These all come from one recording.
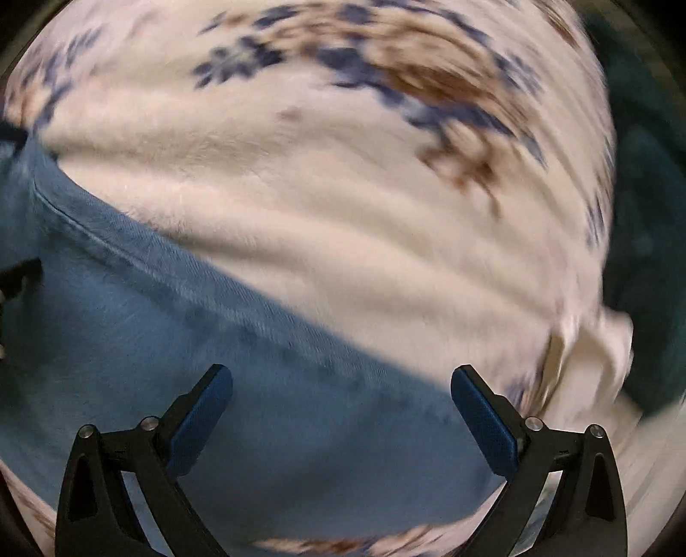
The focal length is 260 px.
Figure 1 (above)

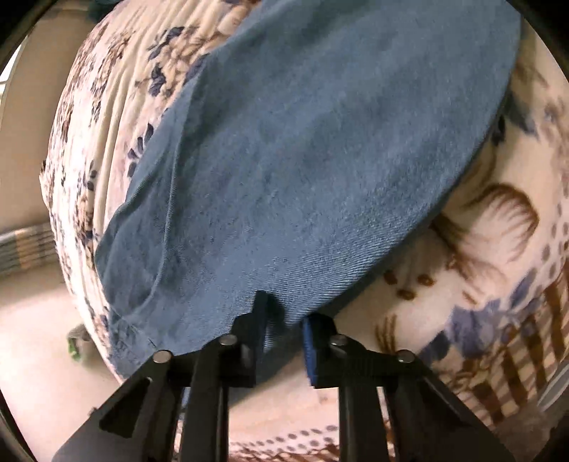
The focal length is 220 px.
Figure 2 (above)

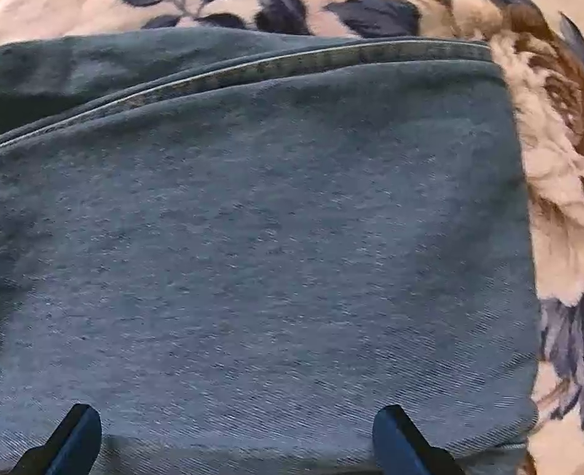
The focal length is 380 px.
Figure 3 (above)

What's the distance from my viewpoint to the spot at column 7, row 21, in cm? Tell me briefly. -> Looks like 30cm.
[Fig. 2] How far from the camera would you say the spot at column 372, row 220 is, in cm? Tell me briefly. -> Somewhere near 9cm.
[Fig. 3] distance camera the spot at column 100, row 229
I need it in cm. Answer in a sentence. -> I'd estimate 26cm.
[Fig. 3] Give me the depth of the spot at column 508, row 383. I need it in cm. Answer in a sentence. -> It's roughly 27cm from the lens.
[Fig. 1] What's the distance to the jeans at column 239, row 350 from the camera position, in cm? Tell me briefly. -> 12cm from the camera.
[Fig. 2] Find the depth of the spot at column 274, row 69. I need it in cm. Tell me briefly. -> 11cm from the camera.
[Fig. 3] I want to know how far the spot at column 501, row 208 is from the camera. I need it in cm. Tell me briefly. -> 29cm or so.
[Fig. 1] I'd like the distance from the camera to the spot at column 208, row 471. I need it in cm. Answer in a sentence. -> The depth is 12cm.
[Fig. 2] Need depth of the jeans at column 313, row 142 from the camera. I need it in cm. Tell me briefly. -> Estimated at 10cm.
